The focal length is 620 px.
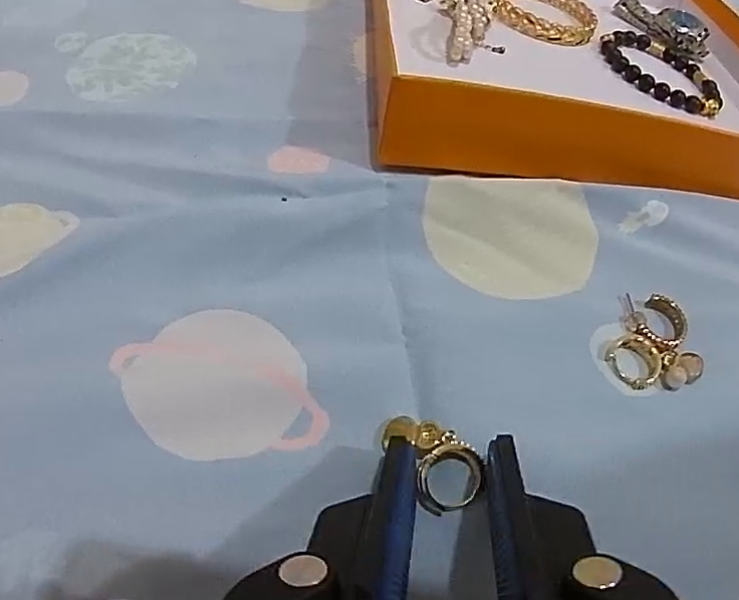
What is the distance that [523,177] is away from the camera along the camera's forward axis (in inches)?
7.51

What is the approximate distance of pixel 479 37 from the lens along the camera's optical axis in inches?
10.06

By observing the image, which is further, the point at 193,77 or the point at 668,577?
the point at 193,77

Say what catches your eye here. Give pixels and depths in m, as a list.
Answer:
- gold earring [446,482]: 0.129 m

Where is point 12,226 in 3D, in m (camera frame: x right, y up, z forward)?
(-0.105, 0.021, 0.159)

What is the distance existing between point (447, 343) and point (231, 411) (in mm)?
55

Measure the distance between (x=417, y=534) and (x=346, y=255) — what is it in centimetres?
7.7

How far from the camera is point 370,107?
0.693 ft

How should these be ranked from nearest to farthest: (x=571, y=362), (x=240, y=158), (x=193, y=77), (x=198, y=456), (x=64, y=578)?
(x=64, y=578) < (x=198, y=456) < (x=571, y=362) < (x=240, y=158) < (x=193, y=77)

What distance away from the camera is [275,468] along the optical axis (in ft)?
0.418

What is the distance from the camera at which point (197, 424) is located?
13.1 centimetres

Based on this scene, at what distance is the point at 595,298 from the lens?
0.548 ft

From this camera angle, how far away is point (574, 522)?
0.294ft

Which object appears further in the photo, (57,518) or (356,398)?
(356,398)

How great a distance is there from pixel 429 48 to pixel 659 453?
18.5 cm

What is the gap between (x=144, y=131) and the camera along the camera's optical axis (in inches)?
7.48

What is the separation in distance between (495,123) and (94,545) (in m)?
0.153

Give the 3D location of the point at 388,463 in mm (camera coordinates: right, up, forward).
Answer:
(3, -30, 112)
